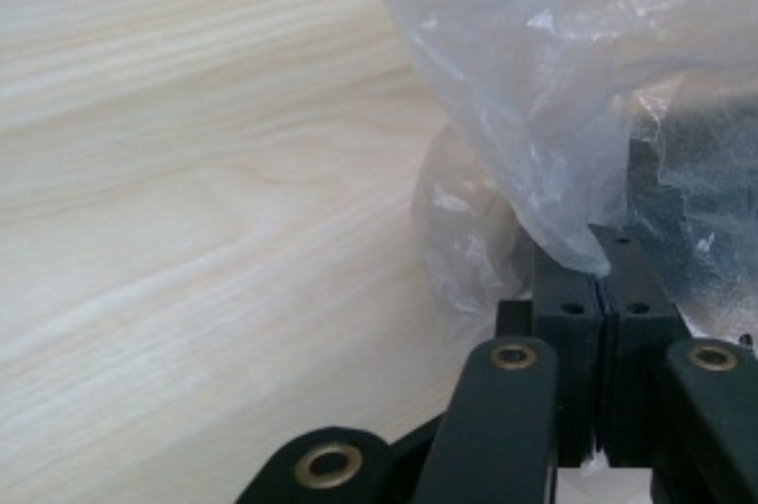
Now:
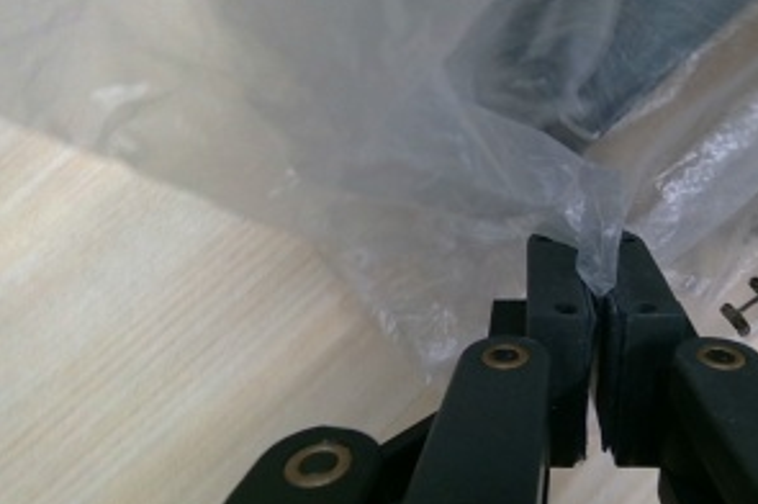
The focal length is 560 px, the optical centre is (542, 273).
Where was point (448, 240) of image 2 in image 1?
hidden
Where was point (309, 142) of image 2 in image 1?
hidden
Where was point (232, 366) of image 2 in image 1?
hidden
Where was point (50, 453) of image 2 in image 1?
hidden
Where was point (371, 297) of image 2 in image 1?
hidden
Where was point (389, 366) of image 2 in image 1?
[589, 486]
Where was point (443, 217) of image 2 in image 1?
hidden
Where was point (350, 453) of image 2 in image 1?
on the gripper
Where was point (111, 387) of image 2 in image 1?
hidden
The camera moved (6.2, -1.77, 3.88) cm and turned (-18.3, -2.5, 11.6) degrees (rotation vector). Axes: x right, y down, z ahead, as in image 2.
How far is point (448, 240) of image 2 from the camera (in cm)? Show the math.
Same point in image 1: hidden, so can't triangulate
Depth by eye ≈ 12.0 cm
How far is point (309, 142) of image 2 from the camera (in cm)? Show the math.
Same point in image 1: hidden, so can't triangulate
Depth by eye ≈ 11.7 cm
